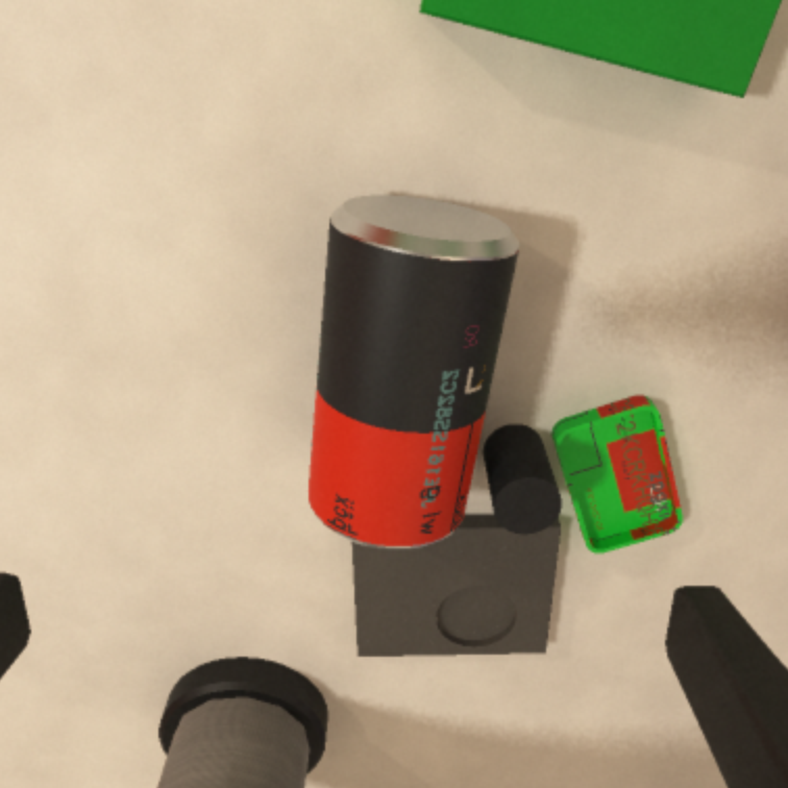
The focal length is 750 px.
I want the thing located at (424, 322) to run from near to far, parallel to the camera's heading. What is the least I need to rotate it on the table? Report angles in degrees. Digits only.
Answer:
6
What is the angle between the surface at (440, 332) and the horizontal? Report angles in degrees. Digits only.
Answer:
13
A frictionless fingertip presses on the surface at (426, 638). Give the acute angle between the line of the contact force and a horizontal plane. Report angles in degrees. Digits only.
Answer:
90
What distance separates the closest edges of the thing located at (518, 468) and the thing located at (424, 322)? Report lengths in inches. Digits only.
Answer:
0.4
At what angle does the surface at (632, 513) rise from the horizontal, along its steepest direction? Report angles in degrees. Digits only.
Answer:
0
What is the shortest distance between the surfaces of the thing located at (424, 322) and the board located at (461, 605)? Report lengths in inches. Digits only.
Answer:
1.0
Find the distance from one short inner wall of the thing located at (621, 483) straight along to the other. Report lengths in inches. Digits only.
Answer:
2.7
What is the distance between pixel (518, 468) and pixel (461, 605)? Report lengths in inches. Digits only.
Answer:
4.2
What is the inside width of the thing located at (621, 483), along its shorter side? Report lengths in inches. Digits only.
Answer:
1.7
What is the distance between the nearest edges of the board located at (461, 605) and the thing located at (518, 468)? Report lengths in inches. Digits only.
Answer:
0.8
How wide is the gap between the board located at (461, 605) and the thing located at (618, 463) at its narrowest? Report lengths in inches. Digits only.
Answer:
0.3
